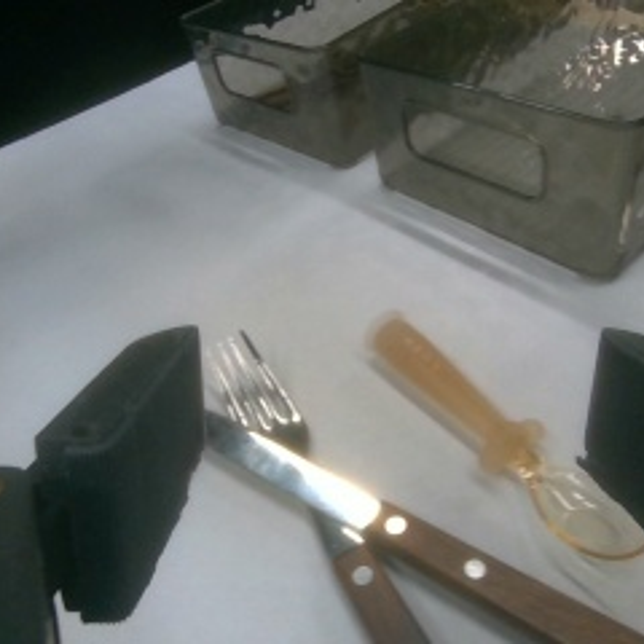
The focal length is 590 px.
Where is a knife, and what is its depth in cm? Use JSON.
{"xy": [543, 610], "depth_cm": 16.1}
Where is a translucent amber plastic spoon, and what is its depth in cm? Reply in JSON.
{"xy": [586, 519], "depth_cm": 18.8}
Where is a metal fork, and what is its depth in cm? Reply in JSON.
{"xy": [258, 401], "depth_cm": 24.9}
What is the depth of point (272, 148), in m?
0.406
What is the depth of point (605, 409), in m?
0.096
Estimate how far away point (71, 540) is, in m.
0.066
